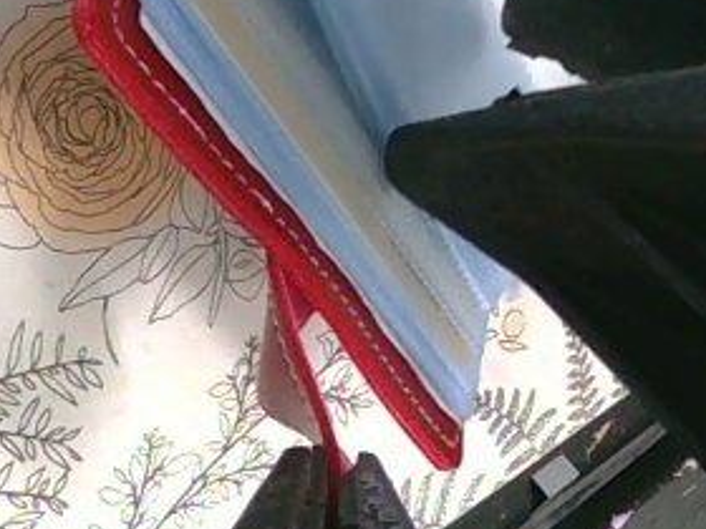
<question>The spot at <482, 230> vs the spot at <172, 457>, which is nearer the lens?</question>
<answer>the spot at <482, 230></answer>
<question>The spot at <150, 295> vs the spot at <197, 159>, which is nearer the lens?</question>
<answer>the spot at <197, 159></answer>
<question>The spot at <540, 447> vs the spot at <354, 260>, which is nearer the lens?</question>
<answer>the spot at <354, 260></answer>
